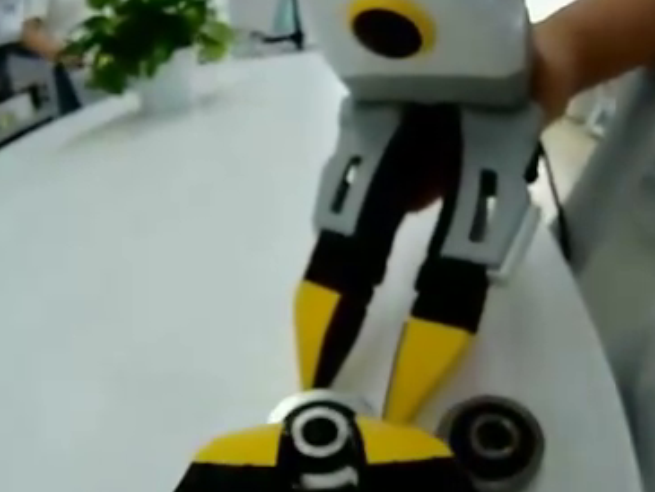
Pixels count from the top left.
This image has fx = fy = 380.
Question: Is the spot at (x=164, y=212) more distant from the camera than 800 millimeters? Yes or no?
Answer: no

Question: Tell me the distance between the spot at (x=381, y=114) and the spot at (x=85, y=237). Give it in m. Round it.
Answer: 0.27 meters

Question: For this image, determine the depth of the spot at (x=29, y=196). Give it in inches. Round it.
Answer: 15 inches

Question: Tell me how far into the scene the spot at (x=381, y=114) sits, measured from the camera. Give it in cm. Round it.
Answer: 15 centimeters

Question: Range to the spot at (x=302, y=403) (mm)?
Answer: 132 millimeters

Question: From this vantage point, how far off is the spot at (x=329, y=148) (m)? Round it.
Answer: 0.42 meters

